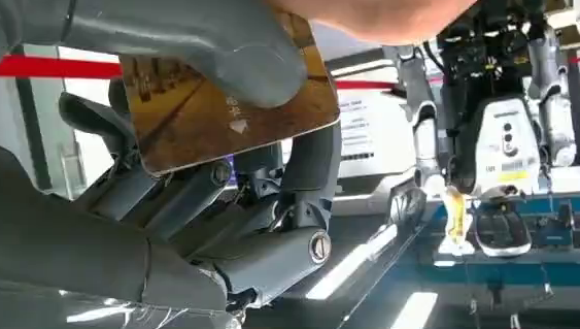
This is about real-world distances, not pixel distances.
The spot at pixel 422,70 is how far from the spot at pixel 553,67? -> About 0.53 m
How far from the camera would you say the spot at pixel 553,67 is? -> About 1.76 m
the depth at the spot at pixel 350,152? -> About 6.93 m
